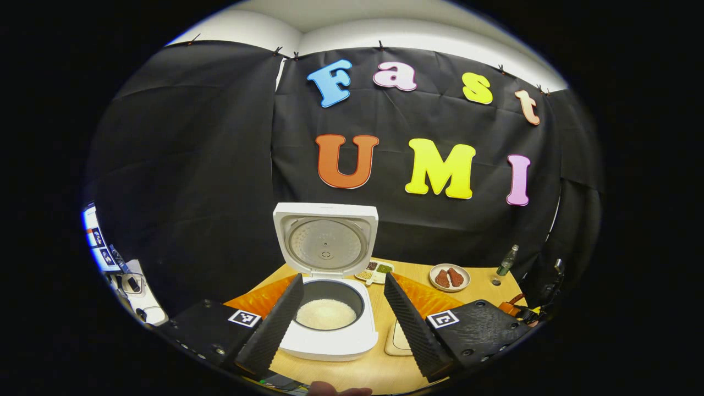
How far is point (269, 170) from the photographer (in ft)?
2.77

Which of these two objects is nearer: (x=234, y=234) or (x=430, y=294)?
(x=430, y=294)

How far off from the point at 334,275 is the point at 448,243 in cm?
62.2

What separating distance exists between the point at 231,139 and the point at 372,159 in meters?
0.68

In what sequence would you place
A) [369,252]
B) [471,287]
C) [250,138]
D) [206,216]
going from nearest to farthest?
[369,252] < [471,287] < [206,216] < [250,138]

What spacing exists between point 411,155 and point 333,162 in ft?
1.23

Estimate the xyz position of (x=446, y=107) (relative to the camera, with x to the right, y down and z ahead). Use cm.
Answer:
(44.7, -48.9, 62.2)

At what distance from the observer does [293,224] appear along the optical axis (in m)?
0.36

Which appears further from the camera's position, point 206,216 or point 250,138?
point 250,138

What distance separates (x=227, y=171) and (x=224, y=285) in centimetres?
67.6

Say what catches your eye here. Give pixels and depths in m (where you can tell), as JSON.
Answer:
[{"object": "divided dish", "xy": [375, 270], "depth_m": 0.665}, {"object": "bottle", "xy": [506, 262]}, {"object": "open rice cooker", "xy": [330, 325]}, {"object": "plate", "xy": [449, 276], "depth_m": 0.588}, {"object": "lid", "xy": [325, 239], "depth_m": 0.393}]

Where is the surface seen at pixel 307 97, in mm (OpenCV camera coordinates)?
(-231, -621, 771)

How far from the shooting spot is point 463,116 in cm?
60.6

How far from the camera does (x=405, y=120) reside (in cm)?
70.6

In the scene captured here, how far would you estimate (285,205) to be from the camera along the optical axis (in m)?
0.37

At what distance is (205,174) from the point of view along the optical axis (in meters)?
0.56

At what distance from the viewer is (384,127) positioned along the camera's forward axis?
2.422 ft

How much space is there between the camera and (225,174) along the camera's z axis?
25.34 inches
